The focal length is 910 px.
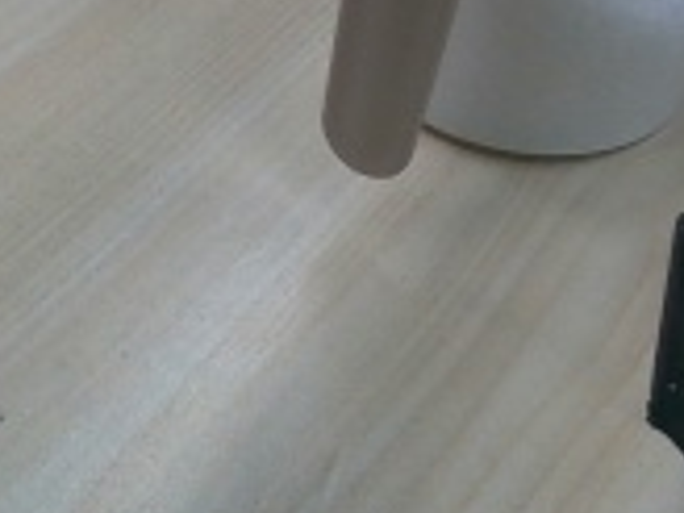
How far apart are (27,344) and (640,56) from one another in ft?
0.422

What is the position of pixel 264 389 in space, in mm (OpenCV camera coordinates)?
(-14, 23, 162)

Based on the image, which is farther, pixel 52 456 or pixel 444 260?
pixel 444 260

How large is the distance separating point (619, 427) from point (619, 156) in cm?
6.4

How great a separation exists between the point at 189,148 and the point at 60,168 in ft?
0.090

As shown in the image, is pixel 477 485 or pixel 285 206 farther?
pixel 285 206

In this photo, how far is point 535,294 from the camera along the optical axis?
7.04 inches

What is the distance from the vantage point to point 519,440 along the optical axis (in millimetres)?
162

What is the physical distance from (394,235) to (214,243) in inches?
1.41

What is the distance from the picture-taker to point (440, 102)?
19.0 centimetres

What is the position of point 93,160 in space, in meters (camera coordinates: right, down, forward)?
(-0.052, -0.020, 0.186)

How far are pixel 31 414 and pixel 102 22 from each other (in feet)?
0.328

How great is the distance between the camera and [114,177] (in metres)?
0.184

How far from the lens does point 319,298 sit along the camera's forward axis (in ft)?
0.568

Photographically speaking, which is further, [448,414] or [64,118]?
[64,118]

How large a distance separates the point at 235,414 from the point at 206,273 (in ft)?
0.098

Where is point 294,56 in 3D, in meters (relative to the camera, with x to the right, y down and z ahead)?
(-0.011, -0.047, 0.209)

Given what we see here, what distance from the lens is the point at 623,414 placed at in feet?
0.547

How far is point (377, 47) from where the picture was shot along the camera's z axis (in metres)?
0.139

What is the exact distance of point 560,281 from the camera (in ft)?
0.594

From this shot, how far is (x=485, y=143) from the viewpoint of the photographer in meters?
0.194
